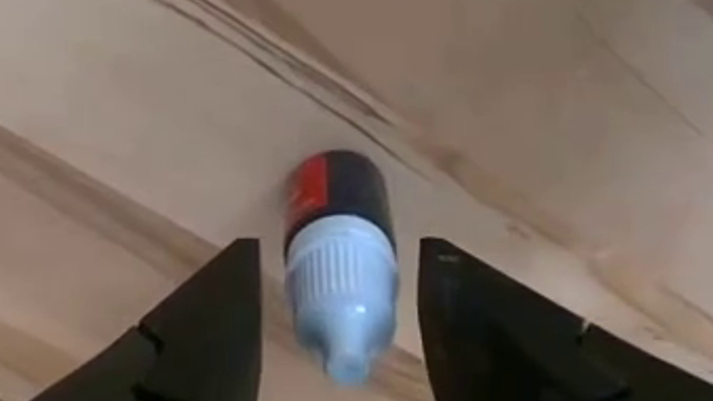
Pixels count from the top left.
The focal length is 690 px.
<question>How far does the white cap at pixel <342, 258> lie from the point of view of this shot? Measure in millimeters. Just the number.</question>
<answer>101</answer>
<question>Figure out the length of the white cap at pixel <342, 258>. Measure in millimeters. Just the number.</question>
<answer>24</answer>
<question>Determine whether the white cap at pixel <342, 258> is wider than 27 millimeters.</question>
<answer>no</answer>
